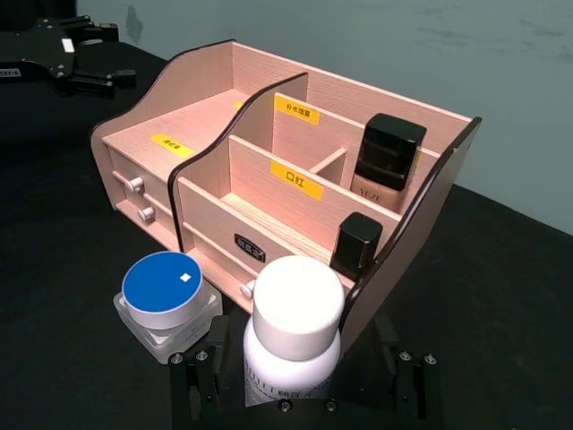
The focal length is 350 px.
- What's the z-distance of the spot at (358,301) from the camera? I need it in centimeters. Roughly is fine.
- About 20cm
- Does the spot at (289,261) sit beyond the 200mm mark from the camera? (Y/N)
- N
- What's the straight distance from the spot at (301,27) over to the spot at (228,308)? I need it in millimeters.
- About 406mm
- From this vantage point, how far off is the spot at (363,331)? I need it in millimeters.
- About 283mm
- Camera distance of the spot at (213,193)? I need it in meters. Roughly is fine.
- About 0.31m
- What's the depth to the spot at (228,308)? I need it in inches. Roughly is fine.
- About 12in
